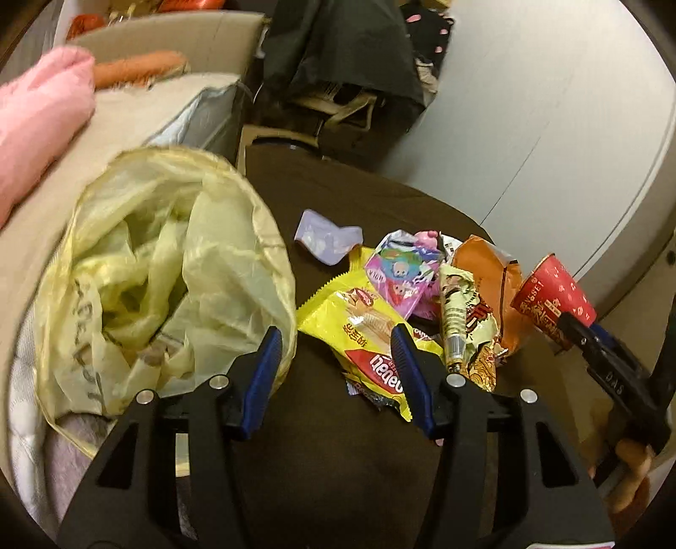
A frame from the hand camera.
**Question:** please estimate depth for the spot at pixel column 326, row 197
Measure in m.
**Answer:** around 0.340 metres

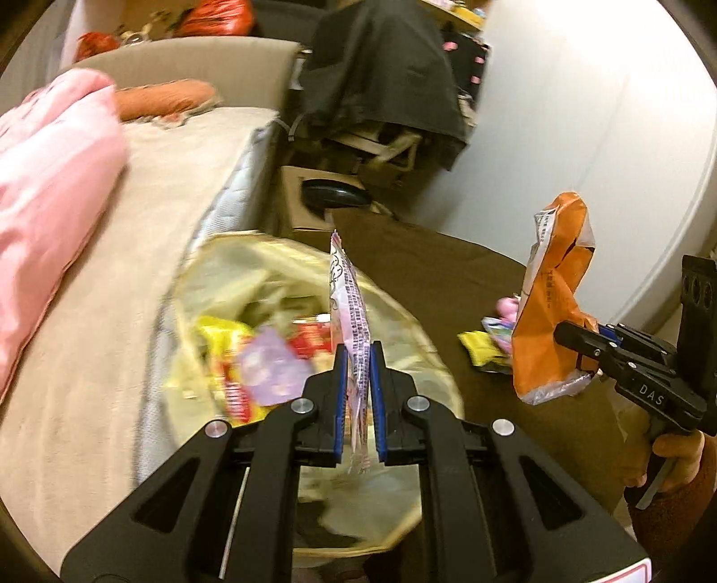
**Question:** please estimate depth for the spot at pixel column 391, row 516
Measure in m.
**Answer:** around 0.149 metres

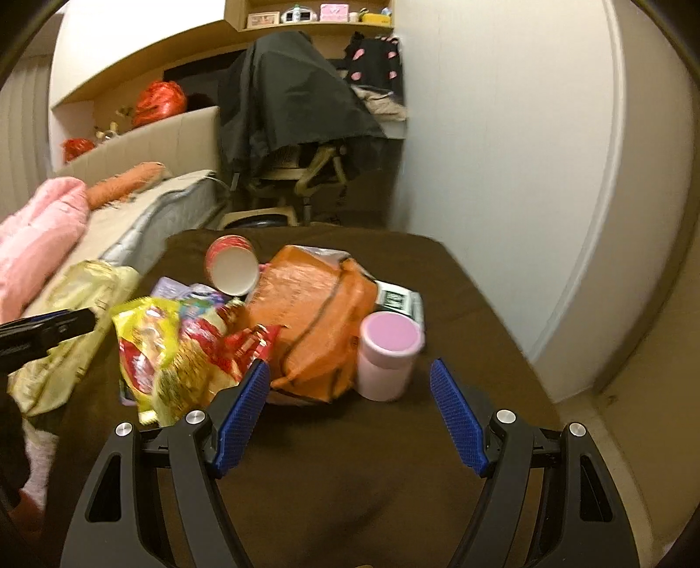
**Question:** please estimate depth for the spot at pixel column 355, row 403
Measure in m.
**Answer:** around 0.225 metres

